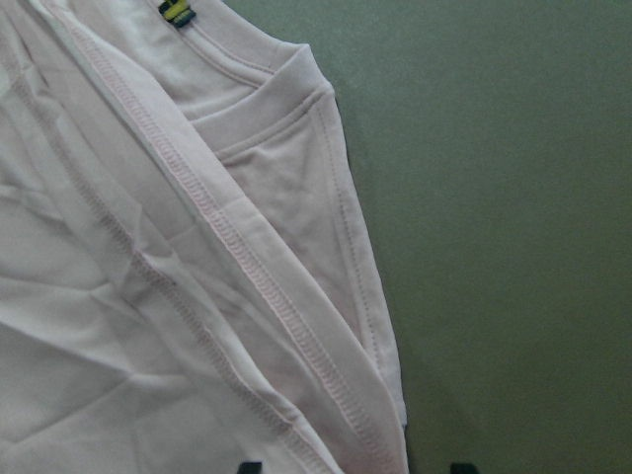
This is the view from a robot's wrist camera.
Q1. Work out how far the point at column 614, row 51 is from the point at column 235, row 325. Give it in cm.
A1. About 17.9 cm

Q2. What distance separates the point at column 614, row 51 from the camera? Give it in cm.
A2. About 17.2 cm

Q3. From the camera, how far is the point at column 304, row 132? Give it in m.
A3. About 0.188 m

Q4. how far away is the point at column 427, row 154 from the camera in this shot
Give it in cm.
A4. About 17.9 cm

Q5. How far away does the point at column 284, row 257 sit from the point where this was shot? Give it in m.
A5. About 0.182 m

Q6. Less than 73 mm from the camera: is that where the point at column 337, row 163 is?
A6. No

